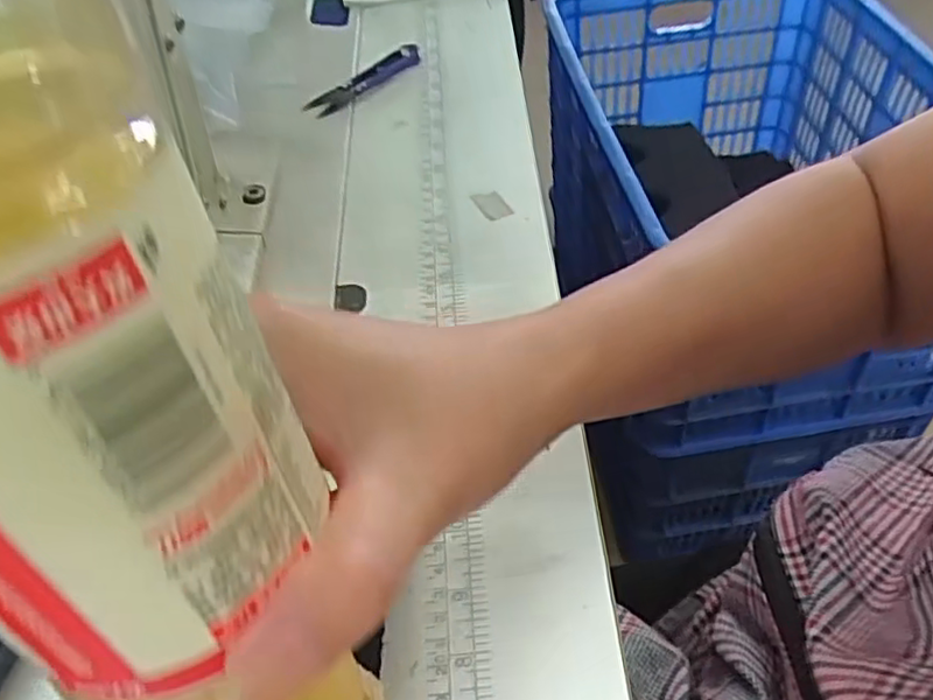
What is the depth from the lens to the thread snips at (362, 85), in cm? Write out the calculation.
Edge pixels: (305, 111), (417, 45)
Real size across the view ≈ 8.7 cm
Size in the image = √((417 - 305)² + (111 - 45)²) = 130 px
Focal length ≈ 740 px
Depth = focal length × real size / size in the image = 740 × 8.7 / 130 = 49.5 cm
